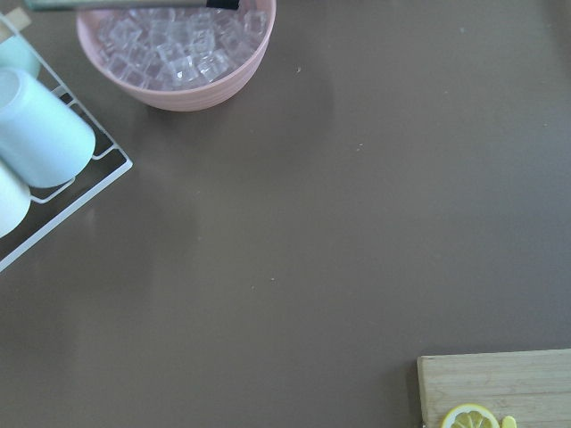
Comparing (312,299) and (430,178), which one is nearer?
(312,299)

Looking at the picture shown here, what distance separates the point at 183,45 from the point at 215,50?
0.034 metres

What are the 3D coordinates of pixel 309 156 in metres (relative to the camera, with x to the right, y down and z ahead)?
(0.027, -0.069, 0.480)

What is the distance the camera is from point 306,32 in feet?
1.722

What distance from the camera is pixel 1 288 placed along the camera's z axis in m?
0.433

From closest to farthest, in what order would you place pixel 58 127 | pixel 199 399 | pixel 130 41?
pixel 58 127
pixel 199 399
pixel 130 41

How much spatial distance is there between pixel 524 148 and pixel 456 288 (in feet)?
0.627

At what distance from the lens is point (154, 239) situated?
1.477 ft

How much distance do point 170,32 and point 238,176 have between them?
0.166 meters

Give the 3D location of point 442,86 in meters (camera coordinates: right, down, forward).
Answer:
(0.192, -0.160, 0.508)

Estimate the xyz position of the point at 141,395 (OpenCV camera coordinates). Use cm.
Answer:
(-14.2, 17.6, 40.8)

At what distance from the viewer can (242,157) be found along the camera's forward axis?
0.478 m

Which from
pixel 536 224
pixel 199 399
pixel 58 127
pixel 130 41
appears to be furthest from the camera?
pixel 536 224

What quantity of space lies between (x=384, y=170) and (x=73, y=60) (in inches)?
15.73

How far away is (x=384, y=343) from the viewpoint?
42.5 centimetres

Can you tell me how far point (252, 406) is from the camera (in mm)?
407

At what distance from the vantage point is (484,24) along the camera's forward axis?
534 millimetres

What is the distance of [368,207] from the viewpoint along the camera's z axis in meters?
0.464

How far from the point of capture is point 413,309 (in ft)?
1.428

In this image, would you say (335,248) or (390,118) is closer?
(335,248)

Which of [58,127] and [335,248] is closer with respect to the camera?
[58,127]

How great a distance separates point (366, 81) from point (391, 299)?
0.262m

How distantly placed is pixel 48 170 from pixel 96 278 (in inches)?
5.18
